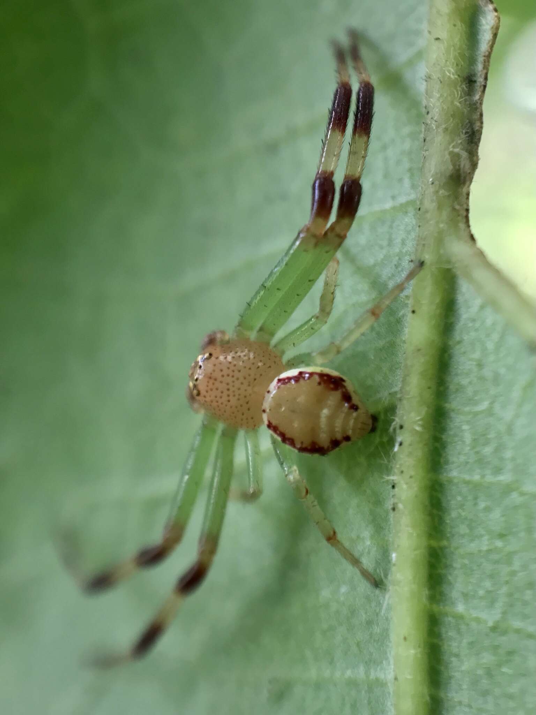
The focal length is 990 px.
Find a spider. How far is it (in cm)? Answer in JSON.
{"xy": [274, 379], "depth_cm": 3.0}
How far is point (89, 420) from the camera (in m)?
0.037
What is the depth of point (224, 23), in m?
0.033
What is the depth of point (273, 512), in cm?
3.1
